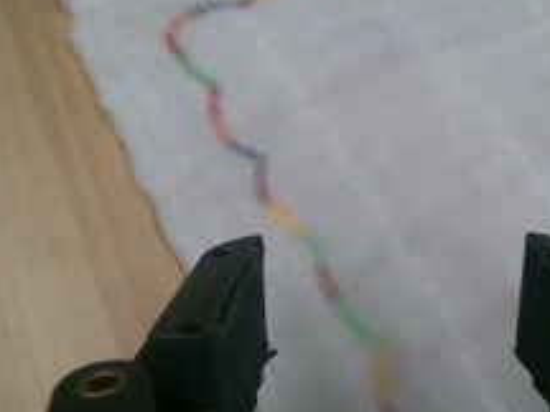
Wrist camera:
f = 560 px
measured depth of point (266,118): 170 millimeters.
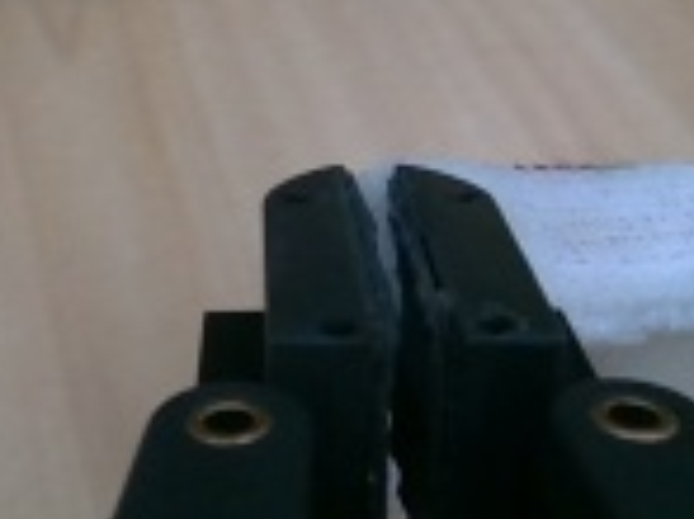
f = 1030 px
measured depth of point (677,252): 121 millimeters.
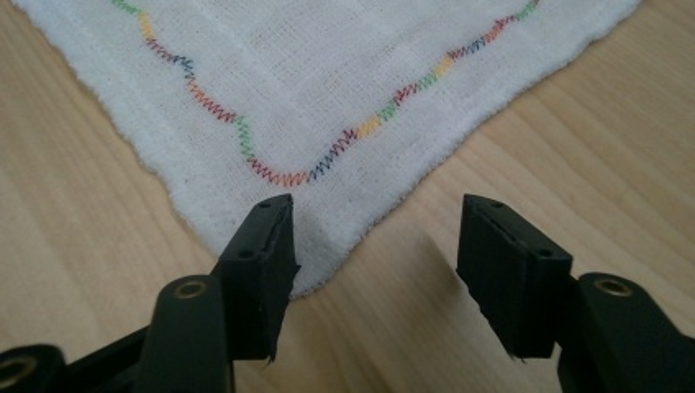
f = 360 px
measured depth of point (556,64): 149 millimeters.
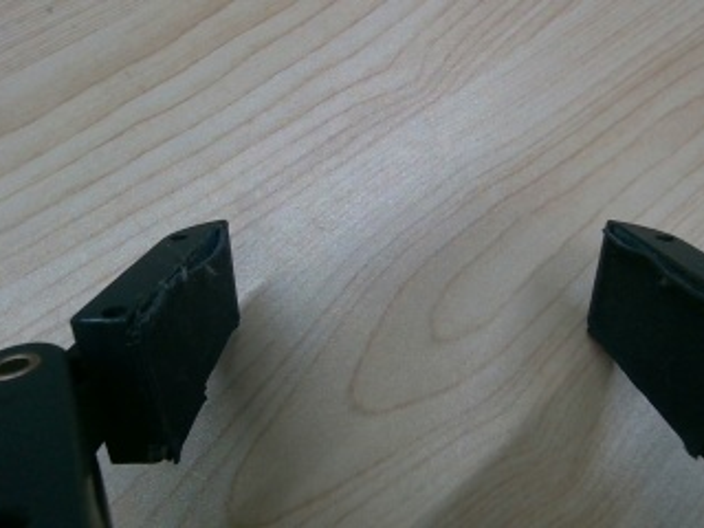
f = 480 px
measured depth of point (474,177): 116 millimeters.
